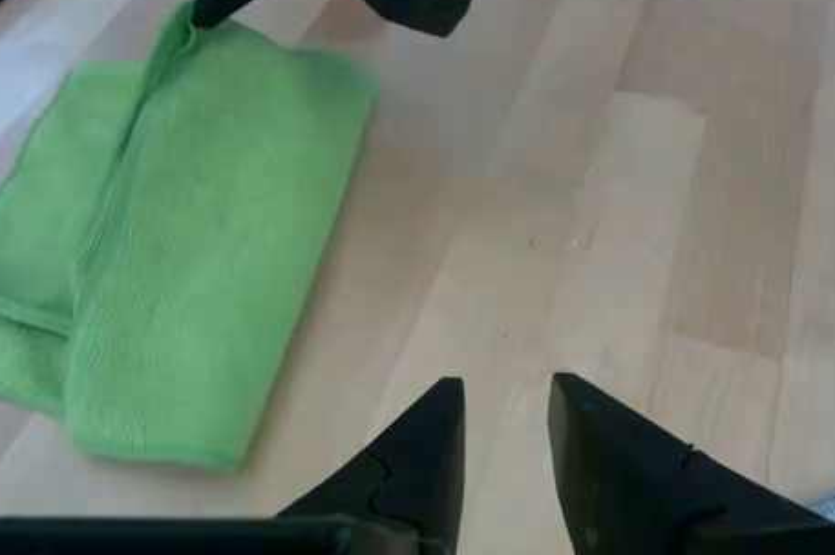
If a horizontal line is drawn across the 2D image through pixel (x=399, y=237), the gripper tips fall below it.
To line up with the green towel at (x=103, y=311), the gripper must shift left.
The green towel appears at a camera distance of 25.3 centimetres.
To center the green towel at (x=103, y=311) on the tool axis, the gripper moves 15.7 centimetres left and 3.3 centimetres down.
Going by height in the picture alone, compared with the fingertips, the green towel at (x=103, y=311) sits higher.
